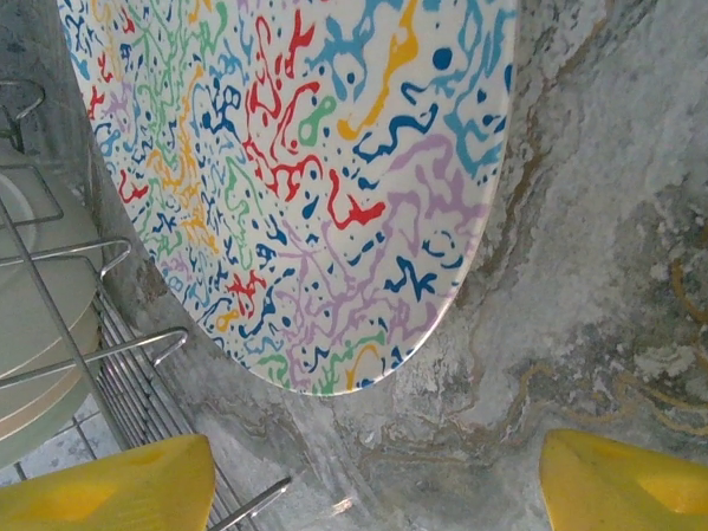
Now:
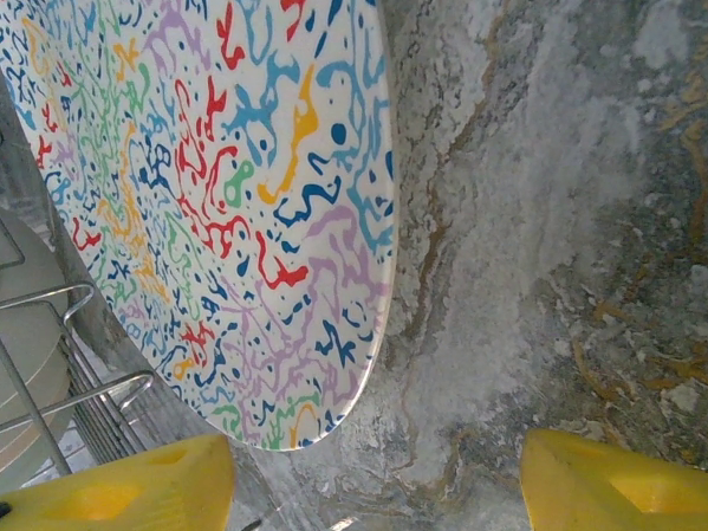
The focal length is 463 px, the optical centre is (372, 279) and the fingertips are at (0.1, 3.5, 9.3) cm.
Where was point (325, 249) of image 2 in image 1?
[408, 182]
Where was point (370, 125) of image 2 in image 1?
[487, 42]
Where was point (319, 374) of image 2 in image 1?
[387, 312]
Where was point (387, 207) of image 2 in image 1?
[498, 123]
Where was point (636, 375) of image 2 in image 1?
out of view
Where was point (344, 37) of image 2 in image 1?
out of view
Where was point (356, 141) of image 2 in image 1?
[464, 63]
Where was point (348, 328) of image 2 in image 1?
[428, 260]
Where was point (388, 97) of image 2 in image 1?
[516, 7]
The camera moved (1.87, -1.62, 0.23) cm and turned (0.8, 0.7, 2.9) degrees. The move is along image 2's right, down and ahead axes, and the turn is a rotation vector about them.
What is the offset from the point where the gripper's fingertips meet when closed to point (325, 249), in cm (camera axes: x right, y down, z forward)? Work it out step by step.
Same point in image 1: (408, 182)
Lens distortion: small
Corrected for the turn = (408, 182) rotated by (-0.8, -0.7, -2.9) degrees = (397, 187)
Parallax in x = 397 - 325 = 72 px
Pixels from centre = 397 - 372 = 25 px
Depth = (focal length · move right - pixels from centre · move ahead) / parallax = (463 · 1.87 - 25 · 0.23) / 72 = (865.81 - 5.75) / 72 = 860.06 / 72 = 11.9 cm
Right of the camera = (x - centre x) · depth / focal length = (325 - 372) · 11.9 / 463 = -1.2 cm
Down from the camera = (y - centre y) · depth / focal length = (249 - 279) · 11.9 / 463 = -0.8 cm
From the fingertips = (right, down, depth) - fingertips = (-1.2, -0.8, 11.9) - (0.1, 3.5, 9.3) = (-1.3, -4.3, 2.6) cm
Would the fingertips close on that exact spot? no
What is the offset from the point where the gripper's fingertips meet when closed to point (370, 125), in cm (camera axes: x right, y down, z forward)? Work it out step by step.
Same point in image 1: (487, 42)
Lens distortion: small
Corrected for the turn = (487, 42) rotated by (-0.8, -0.7, -2.9) degrees = (468, 45)
Parallax in x = 468 - 370 = 98 px
Pixels from centre = 468 - 372 = 96 px
Depth = (focal length · move right - pixels from centre · move ahead) / parallax = (463 · 1.87 - 96 · 0.23) / 98 = (865.81 - 22.08) / 98 = 843.73 / 98 = 8.6 cm
Right of the camera = (x - centre x) · depth / focal length = (370 - 372) · 8.6 / 463 = 0.0 cm
Down from the camera = (y - centre y) · depth / focal length = (125 - 279) · 8.6 / 463 = -2.9 cm
From the fingertips = (right, down, depth) - fingertips = (0.0, -2.9, 8.6) - (0.1, 3.5, 9.3) = (-0.1, -6.4, -0.7) cm
Would the fingertips close on that exact spot? no
